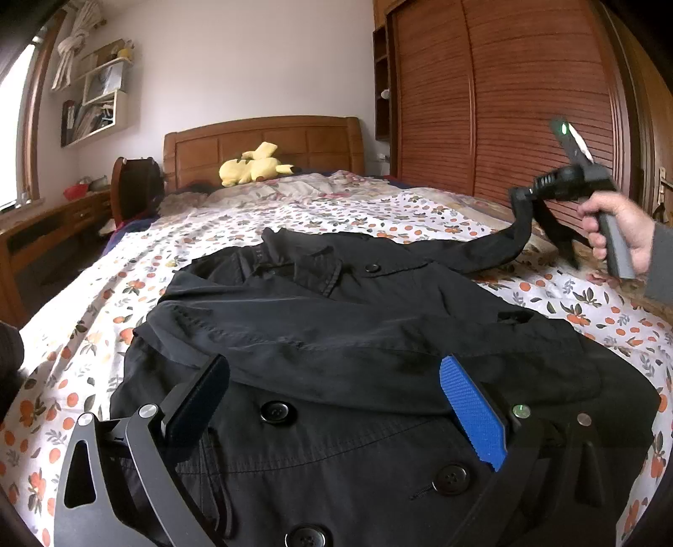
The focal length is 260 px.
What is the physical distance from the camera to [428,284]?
35.1 cm

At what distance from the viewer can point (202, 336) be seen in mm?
255

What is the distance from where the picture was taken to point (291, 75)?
4.905 feet

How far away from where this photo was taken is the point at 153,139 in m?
1.357

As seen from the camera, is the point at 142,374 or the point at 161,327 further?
the point at 161,327

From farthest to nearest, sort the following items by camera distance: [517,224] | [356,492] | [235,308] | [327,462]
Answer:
[517,224]
[235,308]
[327,462]
[356,492]

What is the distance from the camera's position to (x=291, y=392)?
184 millimetres

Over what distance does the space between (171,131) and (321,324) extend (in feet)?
6.590

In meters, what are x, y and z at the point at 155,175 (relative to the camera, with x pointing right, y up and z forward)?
(-1.162, 0.695, 1.267)

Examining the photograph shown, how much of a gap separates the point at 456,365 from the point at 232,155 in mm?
1883

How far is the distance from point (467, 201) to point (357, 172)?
4.137ft

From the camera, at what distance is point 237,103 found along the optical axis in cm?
147.9

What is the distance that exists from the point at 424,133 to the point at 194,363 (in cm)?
155.7

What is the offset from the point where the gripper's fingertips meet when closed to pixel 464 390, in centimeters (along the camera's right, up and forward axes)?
(5.1, -0.8, -4.4)

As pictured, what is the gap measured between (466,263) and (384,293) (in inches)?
6.48

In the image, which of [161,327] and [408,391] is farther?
[161,327]

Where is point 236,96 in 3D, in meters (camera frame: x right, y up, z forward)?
(-0.734, 1.388, 1.451)

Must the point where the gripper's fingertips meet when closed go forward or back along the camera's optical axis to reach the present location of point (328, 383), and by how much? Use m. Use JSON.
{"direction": "forward", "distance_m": 0.053}

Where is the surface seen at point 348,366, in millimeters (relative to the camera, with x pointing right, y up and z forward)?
(11, -65, 196)

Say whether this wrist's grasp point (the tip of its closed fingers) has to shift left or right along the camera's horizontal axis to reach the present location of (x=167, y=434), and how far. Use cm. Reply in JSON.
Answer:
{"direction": "left", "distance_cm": 5.2}

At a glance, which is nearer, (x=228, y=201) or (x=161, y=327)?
(x=161, y=327)

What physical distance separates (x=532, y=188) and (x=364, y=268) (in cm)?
30.8

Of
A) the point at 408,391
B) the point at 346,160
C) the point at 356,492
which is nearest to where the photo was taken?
the point at 356,492

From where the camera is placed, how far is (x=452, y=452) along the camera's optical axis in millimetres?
129

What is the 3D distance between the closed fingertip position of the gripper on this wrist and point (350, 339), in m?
0.115

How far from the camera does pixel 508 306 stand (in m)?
0.286

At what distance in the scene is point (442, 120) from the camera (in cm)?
108.6
